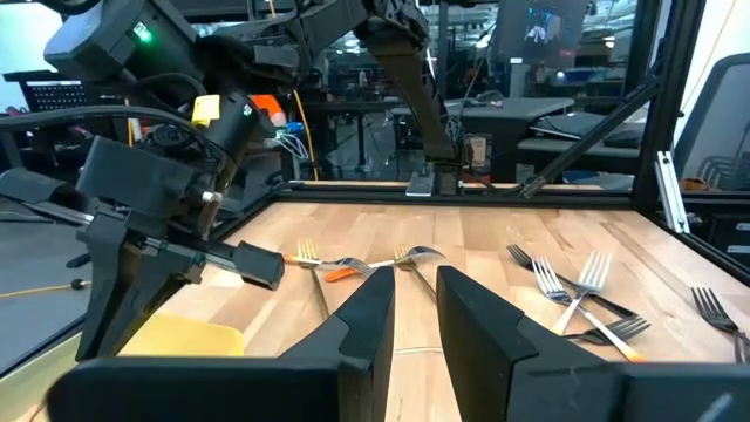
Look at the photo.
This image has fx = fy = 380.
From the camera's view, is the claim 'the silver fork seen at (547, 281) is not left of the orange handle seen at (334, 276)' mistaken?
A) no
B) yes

A)

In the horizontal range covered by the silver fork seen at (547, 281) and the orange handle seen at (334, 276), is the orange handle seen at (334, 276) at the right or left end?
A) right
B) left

B)

